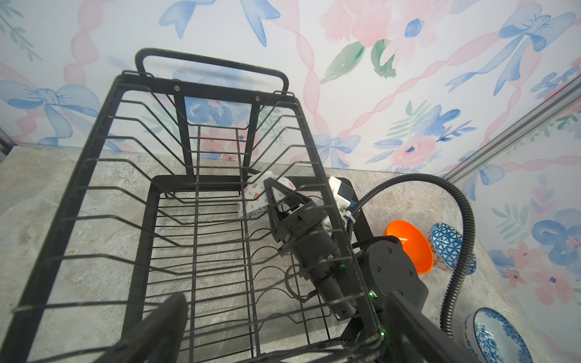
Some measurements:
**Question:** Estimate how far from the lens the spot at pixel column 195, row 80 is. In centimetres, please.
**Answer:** 36.3 cm

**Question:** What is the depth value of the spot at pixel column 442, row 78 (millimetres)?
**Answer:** 435 mm

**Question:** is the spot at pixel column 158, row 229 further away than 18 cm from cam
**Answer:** yes

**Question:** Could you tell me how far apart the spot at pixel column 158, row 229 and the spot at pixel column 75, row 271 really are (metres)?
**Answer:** 0.119 m

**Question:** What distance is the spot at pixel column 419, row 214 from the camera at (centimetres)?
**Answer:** 58.7 cm

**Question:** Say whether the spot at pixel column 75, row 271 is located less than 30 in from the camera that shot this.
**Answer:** yes

